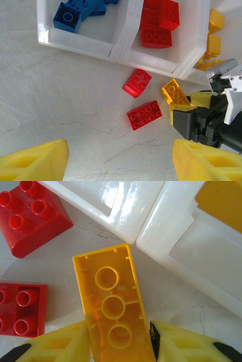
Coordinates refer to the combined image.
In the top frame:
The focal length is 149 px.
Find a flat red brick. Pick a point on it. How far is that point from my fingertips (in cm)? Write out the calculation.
Where the fingertips would meet: at (120, 147), depth ≈ 9.3 cm
Flat red brick: at (144, 114), depth ≈ 26.4 cm
Ahead = object depth − fingertip depth = 26.4 − 9.3 = 17.1 cm
Right of the fingertips ≈ 4.5 cm
Down from the fingertips ≈ 0.7 cm
Total distance = √(ahead² + right² + down²) = √(17.1² + 4.5² + 0.7²) = 17.7 cm
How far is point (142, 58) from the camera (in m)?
0.24
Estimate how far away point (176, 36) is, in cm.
28.7
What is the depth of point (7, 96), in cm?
21.9
